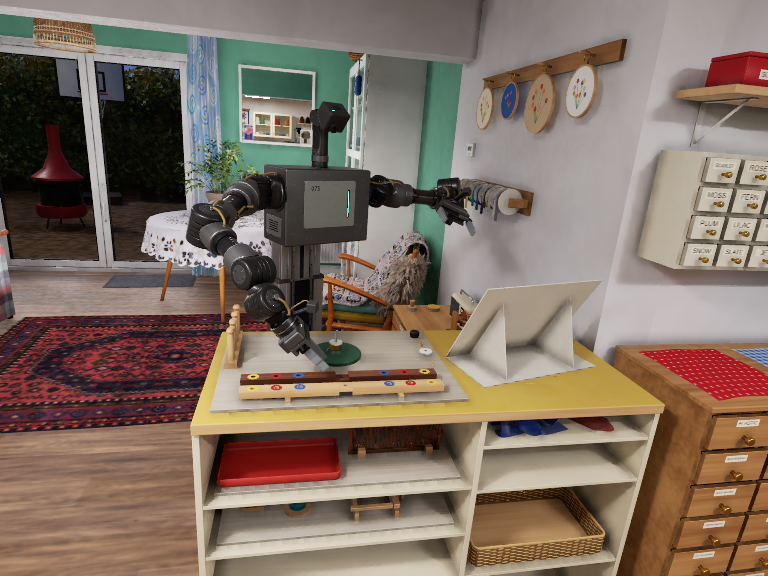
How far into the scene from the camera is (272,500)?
1139 mm

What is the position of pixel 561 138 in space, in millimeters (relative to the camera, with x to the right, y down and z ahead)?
(670, -565, 1803)

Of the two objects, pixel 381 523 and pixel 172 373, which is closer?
pixel 381 523

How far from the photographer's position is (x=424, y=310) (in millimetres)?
2789

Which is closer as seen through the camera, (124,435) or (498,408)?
(498,408)

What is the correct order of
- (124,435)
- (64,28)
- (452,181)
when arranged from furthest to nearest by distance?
(64,28) > (124,435) > (452,181)

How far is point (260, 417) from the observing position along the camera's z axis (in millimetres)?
1072

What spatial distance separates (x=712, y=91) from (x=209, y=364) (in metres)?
2.886

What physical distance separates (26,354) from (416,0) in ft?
10.369

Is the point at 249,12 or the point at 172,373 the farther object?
the point at 172,373

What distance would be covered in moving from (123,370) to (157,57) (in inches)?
118.59

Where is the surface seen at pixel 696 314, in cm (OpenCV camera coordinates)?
(107.0, 9.1, 163.5)

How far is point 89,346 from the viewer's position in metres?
3.209

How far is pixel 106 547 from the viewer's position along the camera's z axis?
5.626 feet

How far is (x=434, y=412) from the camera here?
3.752ft

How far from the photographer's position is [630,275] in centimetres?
153.8

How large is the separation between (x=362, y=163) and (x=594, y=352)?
252.5 cm

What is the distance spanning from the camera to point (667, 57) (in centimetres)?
134.3

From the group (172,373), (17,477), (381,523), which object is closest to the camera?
(381,523)

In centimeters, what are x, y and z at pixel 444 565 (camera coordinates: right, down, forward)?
(17.2, 78.8, 135.5)

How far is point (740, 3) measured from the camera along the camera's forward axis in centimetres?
133.5

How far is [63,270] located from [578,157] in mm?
4954

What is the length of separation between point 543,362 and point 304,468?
2.504 ft
